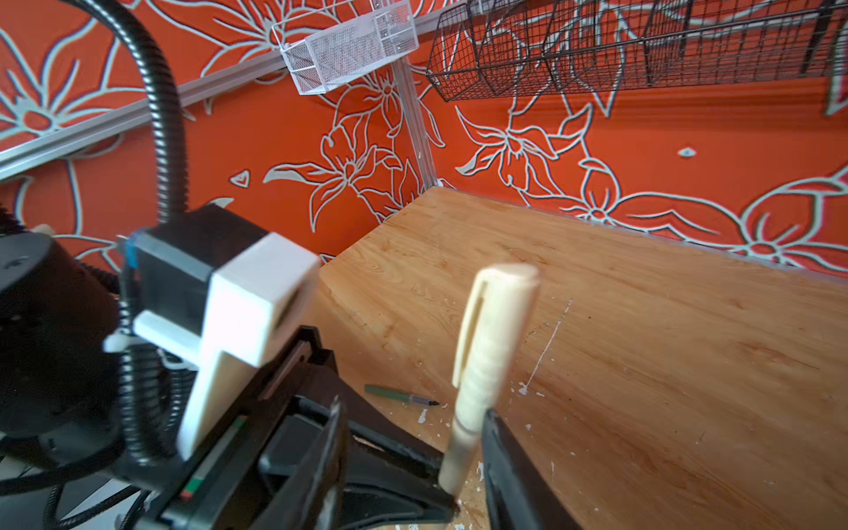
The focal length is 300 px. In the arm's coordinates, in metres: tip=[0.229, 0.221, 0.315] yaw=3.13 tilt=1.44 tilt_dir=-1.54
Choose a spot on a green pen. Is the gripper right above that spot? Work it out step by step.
Green pen: pixel (399, 393)
Spot straight below the gripper: (444, 485)
Gap right in the image ≈ -0.107 m
Gap up in the image ≈ 0.203 m
Image right, in the arm's axes = (cos(yaw), sin(yaw)) = (cos(3.13), sin(3.13)) = (-1.000, 0.012)
Image up, in the arm's axes = (-sin(yaw), cos(yaw)) = (-0.012, -1.000)
Move = gap right × image right + gap up × image up = -0.107 × (-1.000, 0.012) + 0.203 × (-0.012, -1.000) = (0.105, -0.204) m
Goal = tip + move = (0.229, 0.221) + (0.105, -0.204) = (0.334, 0.017) m
Distance to move = √(0.105² + (-0.204)²) = 0.229 m
Lined up (within 0.02 m)? 0.229 ≥ 0.02, so no
